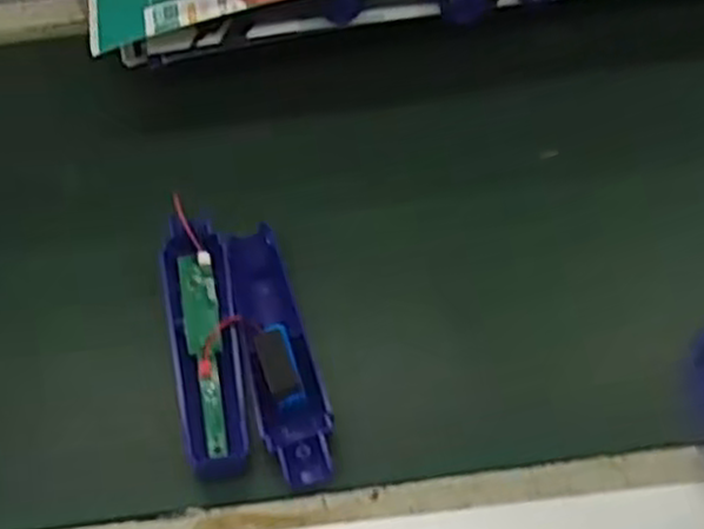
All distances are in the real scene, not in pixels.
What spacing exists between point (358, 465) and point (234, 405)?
0.359 ft

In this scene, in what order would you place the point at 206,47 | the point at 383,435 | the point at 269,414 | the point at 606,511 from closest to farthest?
the point at 606,511 < the point at 269,414 < the point at 383,435 < the point at 206,47

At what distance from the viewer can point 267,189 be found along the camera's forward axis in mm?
575

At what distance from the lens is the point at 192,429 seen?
45.1 cm

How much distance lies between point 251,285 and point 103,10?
24.1cm

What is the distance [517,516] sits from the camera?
1.377 feet

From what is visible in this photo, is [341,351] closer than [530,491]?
No

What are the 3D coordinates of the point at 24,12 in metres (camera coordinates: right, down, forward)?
(-0.268, -0.206, 0.688)

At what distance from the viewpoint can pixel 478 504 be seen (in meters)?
0.426

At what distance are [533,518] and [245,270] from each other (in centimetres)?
21.5

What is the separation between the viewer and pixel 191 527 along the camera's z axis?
1.396 ft

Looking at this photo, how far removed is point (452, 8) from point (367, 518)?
13.86 inches

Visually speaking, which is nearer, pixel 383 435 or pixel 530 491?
pixel 530 491

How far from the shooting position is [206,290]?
0.507m

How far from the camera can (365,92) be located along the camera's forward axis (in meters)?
0.698

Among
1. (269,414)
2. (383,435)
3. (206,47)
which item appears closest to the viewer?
(269,414)

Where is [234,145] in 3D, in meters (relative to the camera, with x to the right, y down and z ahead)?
(-0.082, -0.083, 0.590)

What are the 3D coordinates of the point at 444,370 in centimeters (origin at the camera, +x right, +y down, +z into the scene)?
(6.0, 6.9, 55.2)

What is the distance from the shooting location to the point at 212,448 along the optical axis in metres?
0.448

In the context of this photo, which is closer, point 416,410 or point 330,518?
point 330,518

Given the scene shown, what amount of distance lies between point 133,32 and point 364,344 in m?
0.265

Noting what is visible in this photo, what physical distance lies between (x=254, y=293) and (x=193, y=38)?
207 millimetres

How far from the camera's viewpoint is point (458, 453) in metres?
0.548
